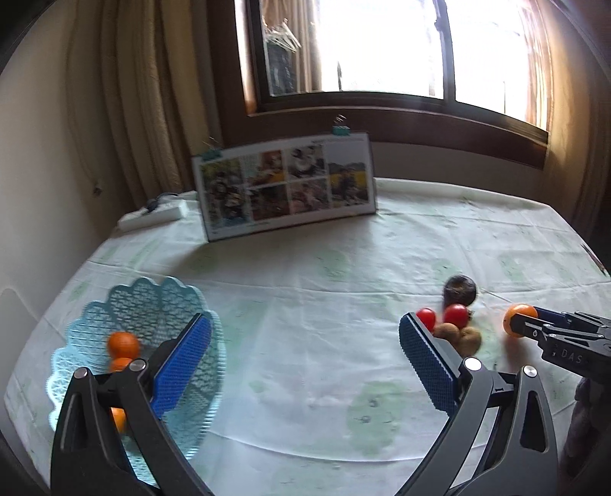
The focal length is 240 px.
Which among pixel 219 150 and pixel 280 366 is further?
pixel 219 150

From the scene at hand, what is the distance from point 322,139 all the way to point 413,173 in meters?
0.480

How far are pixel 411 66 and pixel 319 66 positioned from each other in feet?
1.216

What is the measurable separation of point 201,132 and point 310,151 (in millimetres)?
528

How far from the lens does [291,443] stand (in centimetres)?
13.1

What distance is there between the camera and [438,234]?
32.9cm

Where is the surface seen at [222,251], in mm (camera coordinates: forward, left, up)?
(344, 123, -3)

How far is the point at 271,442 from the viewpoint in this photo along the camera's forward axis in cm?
13.2

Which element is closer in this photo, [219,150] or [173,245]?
[219,150]

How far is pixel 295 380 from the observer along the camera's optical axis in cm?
17.7

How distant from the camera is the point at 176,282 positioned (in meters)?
0.206

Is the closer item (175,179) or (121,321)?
(121,321)

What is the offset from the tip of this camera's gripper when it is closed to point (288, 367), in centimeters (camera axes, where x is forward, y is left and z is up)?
(5.8, 1.2, -6.9)

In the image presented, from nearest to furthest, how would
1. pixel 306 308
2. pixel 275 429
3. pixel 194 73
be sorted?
1. pixel 275 429
2. pixel 306 308
3. pixel 194 73

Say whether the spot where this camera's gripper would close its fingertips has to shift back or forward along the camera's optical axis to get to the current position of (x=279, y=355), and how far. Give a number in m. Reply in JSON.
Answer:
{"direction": "forward", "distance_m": 0.068}

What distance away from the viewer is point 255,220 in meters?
0.370

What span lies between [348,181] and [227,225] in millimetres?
210

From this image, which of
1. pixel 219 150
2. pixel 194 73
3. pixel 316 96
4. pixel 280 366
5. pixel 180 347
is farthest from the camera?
pixel 316 96

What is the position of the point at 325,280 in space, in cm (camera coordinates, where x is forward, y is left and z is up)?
(27.6, -2.6, -3.6)

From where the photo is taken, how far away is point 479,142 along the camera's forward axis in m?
0.578

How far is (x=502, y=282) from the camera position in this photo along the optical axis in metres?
0.229

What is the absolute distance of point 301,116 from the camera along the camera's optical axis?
67.4 centimetres

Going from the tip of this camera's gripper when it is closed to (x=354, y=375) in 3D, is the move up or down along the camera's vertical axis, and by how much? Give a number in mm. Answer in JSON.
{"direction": "down", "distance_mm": 72}

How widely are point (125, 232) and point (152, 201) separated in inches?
4.04

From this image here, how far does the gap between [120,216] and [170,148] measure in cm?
34.0

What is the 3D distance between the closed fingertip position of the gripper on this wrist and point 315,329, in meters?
0.100

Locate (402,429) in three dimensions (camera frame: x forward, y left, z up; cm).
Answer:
(12.8, -7.6, -13.8)
